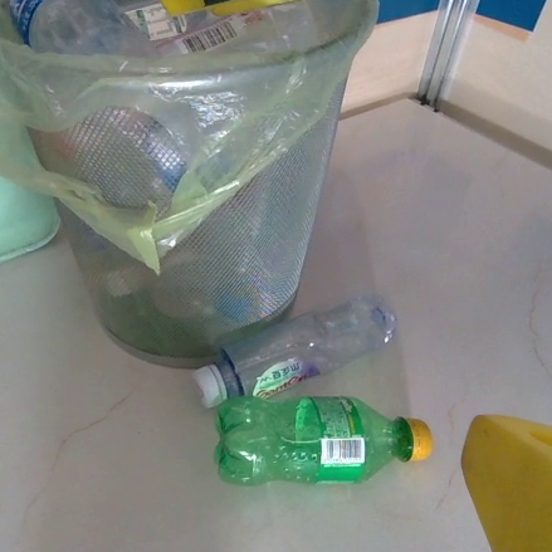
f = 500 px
Would shifting the white cap seen at (208, 376) to the right, in the camera's view, reduce its clearance from the bottle seen at (320, 439)? -> Yes.
From the camera's view, the space between the white cap seen at (208, 376) and the bottle seen at (320, 439) lies on which side of the bottle seen at (320, 439), left or right? -> Left.
